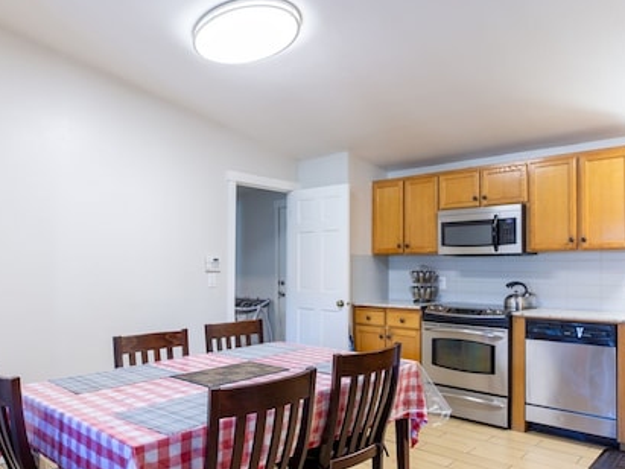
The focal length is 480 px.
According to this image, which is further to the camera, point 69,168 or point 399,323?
point 399,323

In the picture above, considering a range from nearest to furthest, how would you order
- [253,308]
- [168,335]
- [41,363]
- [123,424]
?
[123,424] → [168,335] → [41,363] → [253,308]

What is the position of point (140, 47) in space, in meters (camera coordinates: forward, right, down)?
(3.20, -1.09, -1.18)

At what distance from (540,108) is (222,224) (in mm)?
2658

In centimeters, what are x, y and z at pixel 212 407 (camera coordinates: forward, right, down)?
(138, -29, 50)

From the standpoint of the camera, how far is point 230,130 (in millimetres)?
4366

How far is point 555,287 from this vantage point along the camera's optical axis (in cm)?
396

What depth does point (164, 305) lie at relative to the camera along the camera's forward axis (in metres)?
3.84

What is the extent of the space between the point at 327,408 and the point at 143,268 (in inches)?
90.5

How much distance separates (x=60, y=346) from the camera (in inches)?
129

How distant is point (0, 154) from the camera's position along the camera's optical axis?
309 cm

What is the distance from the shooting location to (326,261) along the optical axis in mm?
4437

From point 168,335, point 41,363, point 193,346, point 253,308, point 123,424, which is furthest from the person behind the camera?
point 253,308

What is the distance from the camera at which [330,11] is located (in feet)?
8.75

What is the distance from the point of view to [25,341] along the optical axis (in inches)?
123

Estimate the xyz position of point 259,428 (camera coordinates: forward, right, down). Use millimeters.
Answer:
(1499, -166, 610)

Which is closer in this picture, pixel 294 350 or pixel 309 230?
pixel 294 350

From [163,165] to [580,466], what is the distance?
3619 millimetres

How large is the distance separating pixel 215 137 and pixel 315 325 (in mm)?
1902

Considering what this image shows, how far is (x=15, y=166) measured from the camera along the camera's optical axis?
3.15 meters

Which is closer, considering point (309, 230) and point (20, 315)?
point (20, 315)

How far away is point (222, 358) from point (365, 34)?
1987 millimetres

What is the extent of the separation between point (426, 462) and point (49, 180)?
10.1 ft
